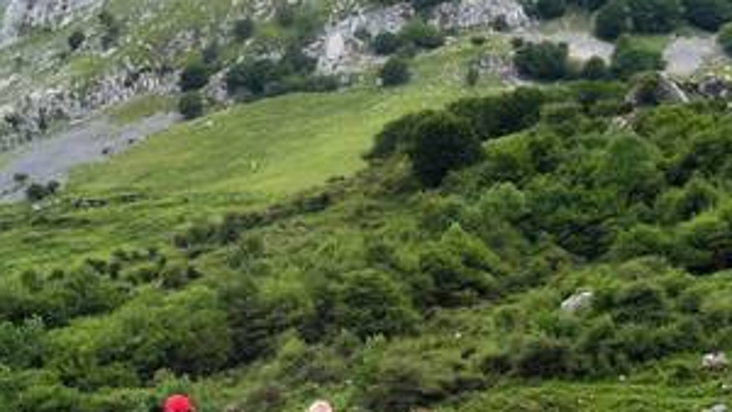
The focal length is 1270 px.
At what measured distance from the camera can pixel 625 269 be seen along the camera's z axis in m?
80.0

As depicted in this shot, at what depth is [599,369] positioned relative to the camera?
216 feet

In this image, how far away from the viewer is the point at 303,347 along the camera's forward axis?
7936 cm

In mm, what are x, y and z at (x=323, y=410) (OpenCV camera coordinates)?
(-646, 3019, 18835)

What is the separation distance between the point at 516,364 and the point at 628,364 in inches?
222

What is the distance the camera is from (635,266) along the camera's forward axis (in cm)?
7964

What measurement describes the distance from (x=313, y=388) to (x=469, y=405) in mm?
12454

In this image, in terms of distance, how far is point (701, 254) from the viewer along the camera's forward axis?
82211 mm

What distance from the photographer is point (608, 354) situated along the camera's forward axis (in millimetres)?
66160

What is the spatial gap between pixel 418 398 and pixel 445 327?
16.6 meters

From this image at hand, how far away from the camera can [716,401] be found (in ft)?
188

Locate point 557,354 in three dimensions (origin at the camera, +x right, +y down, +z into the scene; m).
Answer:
(9.76, 7.69, 67.41)

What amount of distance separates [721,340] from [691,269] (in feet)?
54.3

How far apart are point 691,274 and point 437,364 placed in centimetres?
2099

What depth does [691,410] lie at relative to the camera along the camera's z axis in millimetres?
56554

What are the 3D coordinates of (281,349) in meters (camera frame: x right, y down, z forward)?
(-5.30, 8.99, 79.46)

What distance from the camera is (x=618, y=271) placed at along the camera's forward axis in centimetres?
8037
